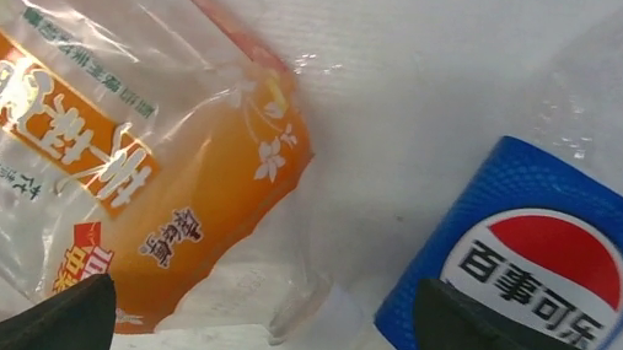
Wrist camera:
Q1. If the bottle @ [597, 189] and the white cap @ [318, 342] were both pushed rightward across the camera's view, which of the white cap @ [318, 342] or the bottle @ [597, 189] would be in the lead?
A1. the bottle

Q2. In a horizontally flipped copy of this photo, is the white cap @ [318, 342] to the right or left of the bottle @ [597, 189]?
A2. right

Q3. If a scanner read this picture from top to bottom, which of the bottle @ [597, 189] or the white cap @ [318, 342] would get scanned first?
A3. the bottle

